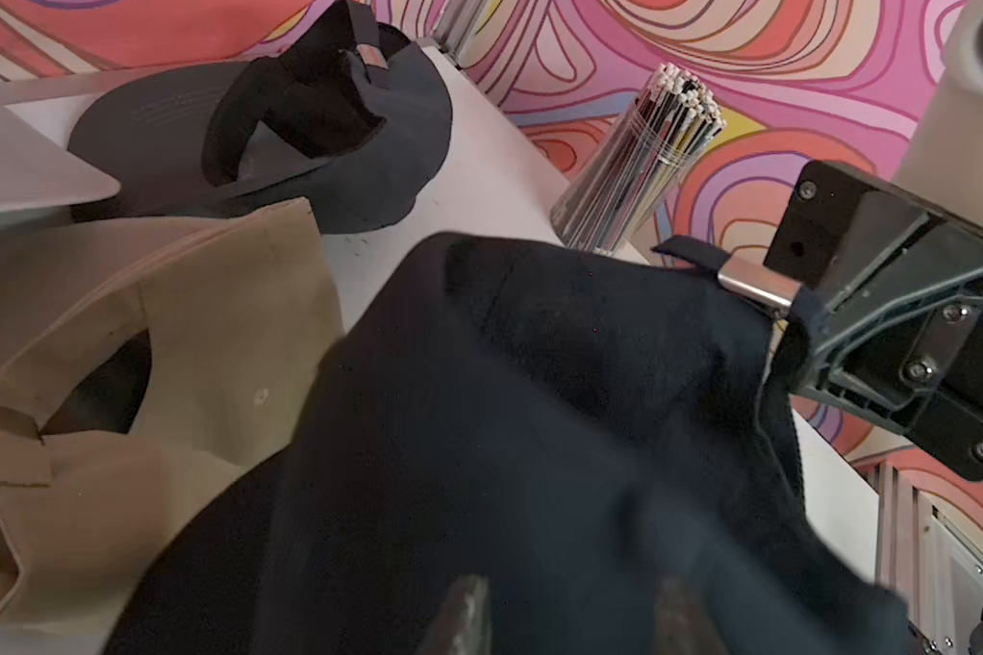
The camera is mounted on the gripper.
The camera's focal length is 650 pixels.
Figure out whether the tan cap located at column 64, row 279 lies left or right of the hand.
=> My answer: left.
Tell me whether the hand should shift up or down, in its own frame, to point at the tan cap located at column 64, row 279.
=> The gripper should go down.
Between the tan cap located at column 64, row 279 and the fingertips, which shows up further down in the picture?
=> In the picture, the fingertips appear further down.
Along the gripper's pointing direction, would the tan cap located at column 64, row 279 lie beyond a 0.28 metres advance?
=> No
